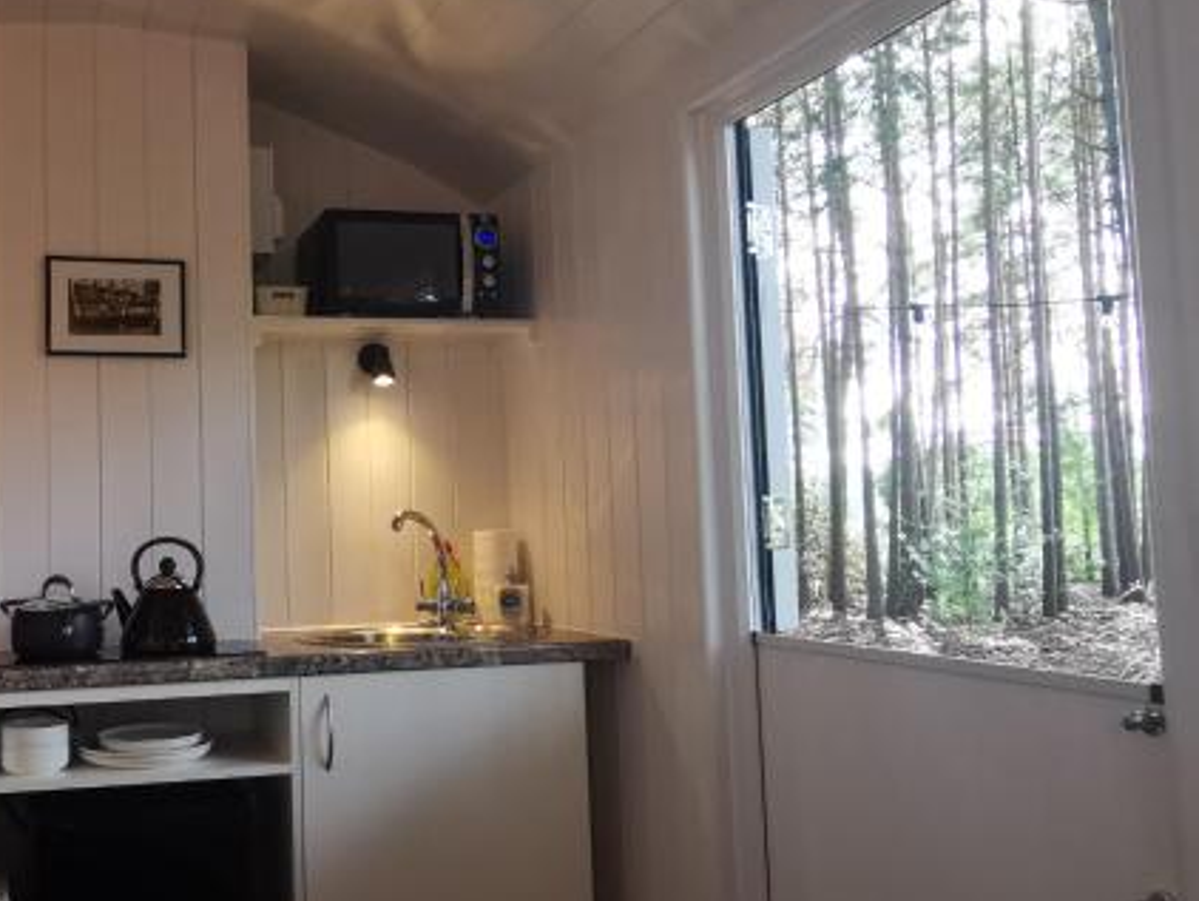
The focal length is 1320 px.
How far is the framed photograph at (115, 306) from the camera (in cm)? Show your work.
Opposite edges: (45, 306), (186, 306)
Physical span ≈ 33.0 cm
Span in pixels = 186 − 45 = 141 px
Depth = focal length × physical span ÷ span in pixels = 1320 × 33.0 ÷ 141 = 308.9 cm
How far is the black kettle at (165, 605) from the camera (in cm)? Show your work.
Opposite edges: (166, 535), (166, 658)
Physical span ≈ 25.7 cm
Span in pixels = 658 − 535 = 123 px
Depth = focal length × physical span ÷ span in pixels = 1320 × 25.7 ÷ 123 = 275.8 cm
